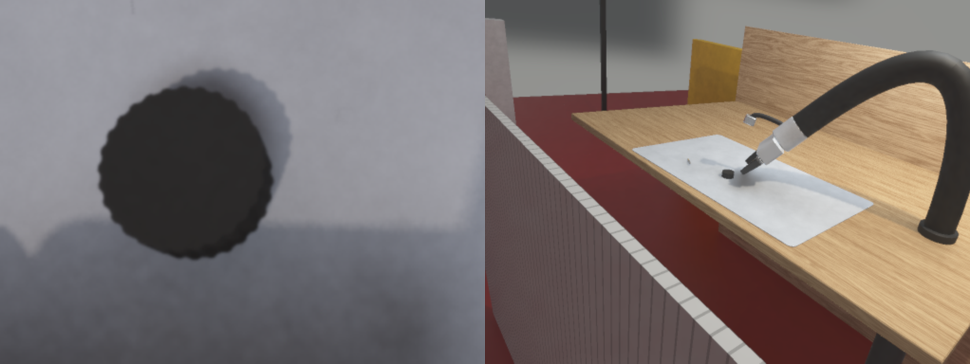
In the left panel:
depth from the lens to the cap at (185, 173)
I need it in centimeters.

14.6 cm

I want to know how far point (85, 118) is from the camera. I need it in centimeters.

17.1 cm

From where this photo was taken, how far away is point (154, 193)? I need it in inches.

5.8 in

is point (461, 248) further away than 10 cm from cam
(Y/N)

Y

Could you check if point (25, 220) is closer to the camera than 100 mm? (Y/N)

N

